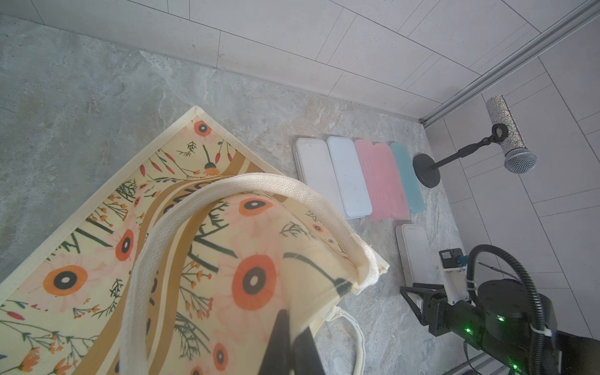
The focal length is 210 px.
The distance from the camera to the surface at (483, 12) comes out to 19.1 inches.
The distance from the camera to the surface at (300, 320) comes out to 3.3 inches.
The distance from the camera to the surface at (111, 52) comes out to 15.8 inches.
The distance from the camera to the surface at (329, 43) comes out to 19.5 inches.
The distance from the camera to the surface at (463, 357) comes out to 21.3 inches.
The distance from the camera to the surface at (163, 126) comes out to 15.7 inches.
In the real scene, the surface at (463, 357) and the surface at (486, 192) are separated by 18.5 inches, point to point.
